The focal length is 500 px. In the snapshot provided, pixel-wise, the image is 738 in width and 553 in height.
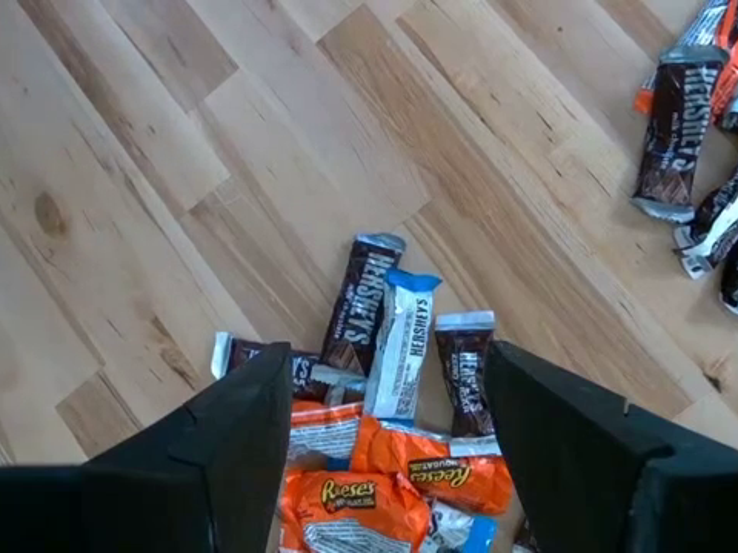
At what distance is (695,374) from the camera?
266 millimetres

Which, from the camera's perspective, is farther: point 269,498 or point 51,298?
point 51,298

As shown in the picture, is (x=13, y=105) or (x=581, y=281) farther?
(x=13, y=105)

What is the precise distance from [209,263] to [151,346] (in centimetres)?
6.2

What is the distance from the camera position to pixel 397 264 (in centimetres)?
27.9

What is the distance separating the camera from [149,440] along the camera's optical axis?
2.46 inches

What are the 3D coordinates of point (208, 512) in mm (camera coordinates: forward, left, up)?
(58, 19, -28)

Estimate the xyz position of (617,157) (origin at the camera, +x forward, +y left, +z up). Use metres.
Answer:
(0.277, -0.135, 0.065)

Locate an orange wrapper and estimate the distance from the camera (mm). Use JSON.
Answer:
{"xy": [346, 500], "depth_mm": 252}

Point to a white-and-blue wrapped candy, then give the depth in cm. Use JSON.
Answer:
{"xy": [403, 346], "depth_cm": 26.5}

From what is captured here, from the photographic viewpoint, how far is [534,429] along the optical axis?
0.278 ft

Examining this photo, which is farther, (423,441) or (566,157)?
(566,157)

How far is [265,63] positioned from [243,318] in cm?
15.5

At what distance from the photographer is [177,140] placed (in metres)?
0.304

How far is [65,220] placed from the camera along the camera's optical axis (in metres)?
0.309

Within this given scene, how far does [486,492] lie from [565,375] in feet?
0.651

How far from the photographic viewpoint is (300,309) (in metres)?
0.290

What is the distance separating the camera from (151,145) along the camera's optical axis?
1.004ft

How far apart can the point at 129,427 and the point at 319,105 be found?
0.740ft
